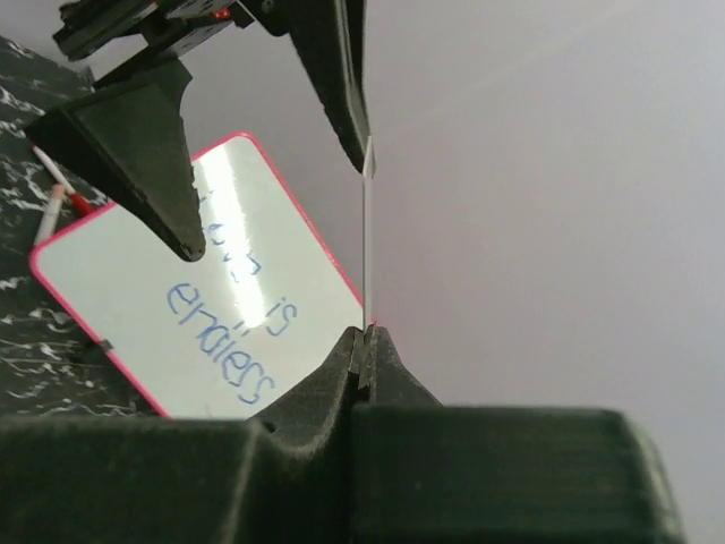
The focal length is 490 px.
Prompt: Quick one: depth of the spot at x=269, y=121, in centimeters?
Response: 79.5 centimeters

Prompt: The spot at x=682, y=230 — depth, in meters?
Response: 0.673 meters

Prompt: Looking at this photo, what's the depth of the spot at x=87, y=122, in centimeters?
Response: 19.0 centimeters

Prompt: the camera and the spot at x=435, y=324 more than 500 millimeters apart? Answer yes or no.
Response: Yes

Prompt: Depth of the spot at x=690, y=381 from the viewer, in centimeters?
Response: 68.4 centimeters

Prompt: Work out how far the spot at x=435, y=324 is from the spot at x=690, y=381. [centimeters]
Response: 38.0 centimeters

